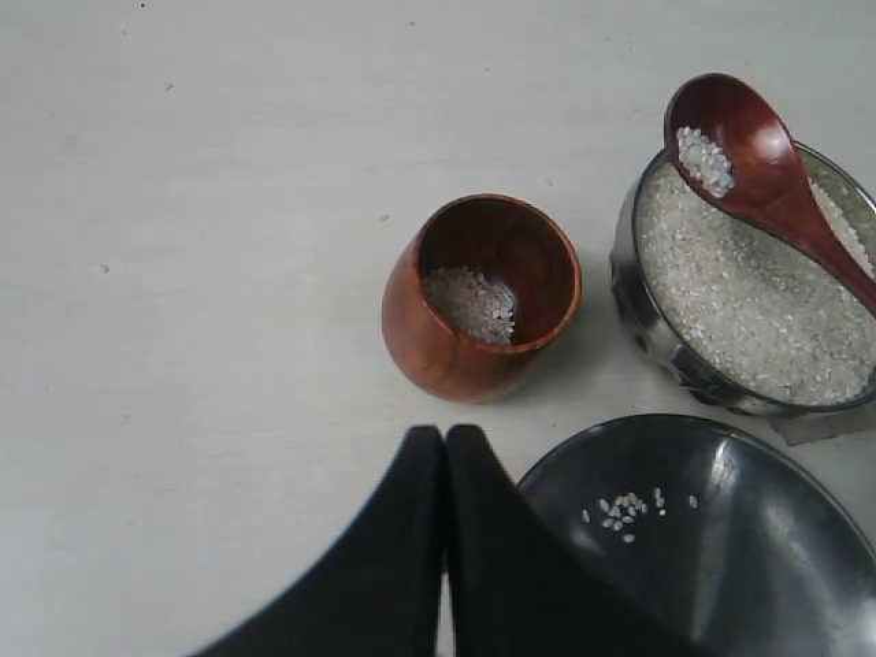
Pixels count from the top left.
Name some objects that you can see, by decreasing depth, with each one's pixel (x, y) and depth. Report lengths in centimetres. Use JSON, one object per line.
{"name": "metal bowl", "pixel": [737, 549], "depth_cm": 30.6}
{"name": "brown wooden cup", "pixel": [505, 238], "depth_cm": 28.6}
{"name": "metal bowl", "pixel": [638, 308], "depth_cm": 28.5}

